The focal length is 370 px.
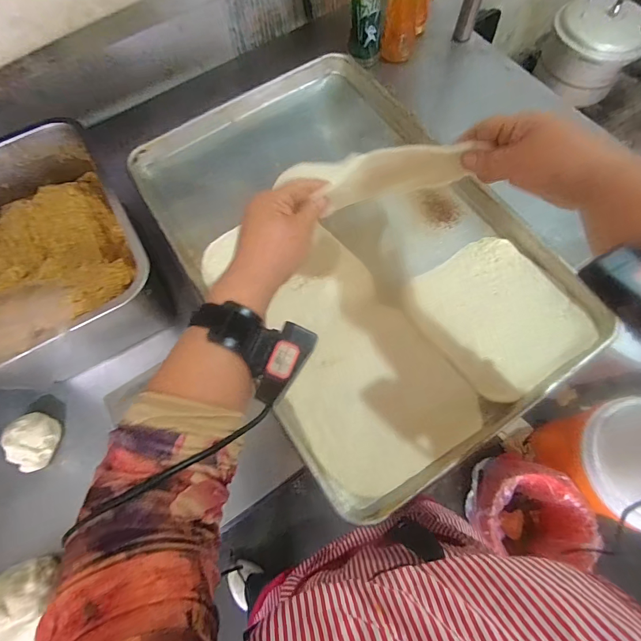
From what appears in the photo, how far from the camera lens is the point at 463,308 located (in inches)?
18.74

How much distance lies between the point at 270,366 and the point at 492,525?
37.22 inches

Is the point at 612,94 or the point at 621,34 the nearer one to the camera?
the point at 621,34

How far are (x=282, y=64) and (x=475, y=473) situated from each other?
3.998 feet

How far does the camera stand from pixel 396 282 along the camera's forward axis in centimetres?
48.4

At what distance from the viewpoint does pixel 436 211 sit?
1.751 feet

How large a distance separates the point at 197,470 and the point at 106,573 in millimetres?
71

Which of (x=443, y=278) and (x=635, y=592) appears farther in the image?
(x=635, y=592)

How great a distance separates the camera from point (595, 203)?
27.6 centimetres

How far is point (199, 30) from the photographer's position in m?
0.76

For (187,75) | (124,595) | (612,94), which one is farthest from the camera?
(612,94)

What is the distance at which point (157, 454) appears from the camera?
246 mm

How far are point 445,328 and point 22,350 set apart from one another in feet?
1.65

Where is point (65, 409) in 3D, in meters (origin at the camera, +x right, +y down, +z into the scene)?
(-0.388, 0.135, 0.563)

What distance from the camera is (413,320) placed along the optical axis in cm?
46.8

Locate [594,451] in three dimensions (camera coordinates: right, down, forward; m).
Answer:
(0.676, 0.324, 0.916)

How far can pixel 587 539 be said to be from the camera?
3.138ft

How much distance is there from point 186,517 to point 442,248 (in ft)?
1.41

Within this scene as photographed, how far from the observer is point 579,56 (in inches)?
43.02

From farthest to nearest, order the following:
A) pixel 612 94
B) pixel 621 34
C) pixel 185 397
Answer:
pixel 612 94, pixel 621 34, pixel 185 397

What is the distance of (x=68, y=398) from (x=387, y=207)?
0.56 m

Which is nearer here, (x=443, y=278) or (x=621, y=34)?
(x=443, y=278)

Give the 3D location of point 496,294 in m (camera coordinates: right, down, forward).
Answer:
(0.229, -0.033, 0.483)
